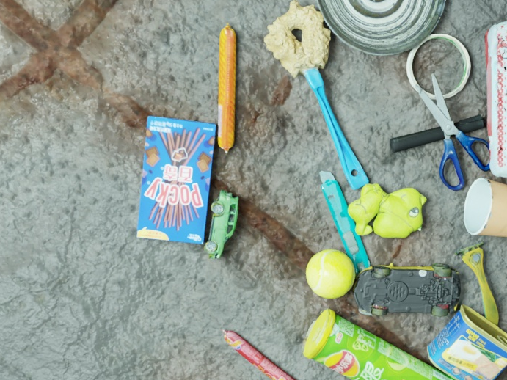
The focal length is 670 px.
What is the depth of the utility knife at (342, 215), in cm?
91.4
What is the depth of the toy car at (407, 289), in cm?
92.6
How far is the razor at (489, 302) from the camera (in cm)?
95.4
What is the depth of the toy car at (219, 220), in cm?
87.3
